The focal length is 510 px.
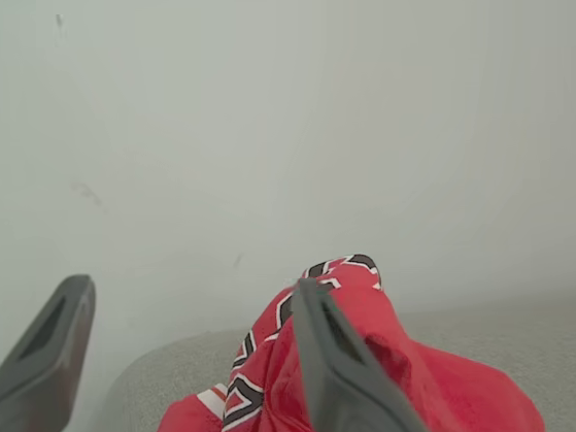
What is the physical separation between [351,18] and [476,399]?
386mm

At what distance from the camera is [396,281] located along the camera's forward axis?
66.5 centimetres

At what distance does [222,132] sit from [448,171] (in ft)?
0.93

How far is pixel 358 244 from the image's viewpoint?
2.050ft

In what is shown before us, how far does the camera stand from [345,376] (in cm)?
8.2

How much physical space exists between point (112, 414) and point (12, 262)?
0.687 feet

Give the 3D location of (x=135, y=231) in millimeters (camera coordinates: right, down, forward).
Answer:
(-163, 15, 514)

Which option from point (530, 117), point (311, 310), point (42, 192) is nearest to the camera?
point (311, 310)

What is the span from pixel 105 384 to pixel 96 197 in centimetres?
23.0

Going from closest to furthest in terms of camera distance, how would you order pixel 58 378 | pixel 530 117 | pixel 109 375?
pixel 58 378
pixel 109 375
pixel 530 117

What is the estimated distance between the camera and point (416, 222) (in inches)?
25.47

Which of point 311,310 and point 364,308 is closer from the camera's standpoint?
point 311,310

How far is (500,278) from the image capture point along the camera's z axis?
2.392ft

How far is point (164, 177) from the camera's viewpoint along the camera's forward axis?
1.672 ft

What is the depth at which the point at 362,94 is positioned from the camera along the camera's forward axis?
0.57 m

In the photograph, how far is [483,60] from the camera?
604 mm

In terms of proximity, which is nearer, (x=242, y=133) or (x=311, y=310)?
(x=311, y=310)

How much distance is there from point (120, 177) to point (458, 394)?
1.175ft

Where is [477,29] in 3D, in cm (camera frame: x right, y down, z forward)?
(19.6, -19.7, 59.0)

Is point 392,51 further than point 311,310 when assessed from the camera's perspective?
Yes

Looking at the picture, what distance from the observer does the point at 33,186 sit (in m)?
0.46

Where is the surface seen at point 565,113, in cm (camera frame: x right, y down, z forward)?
(32.4, -12.0, 66.9)

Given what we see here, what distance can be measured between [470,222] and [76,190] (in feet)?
1.57
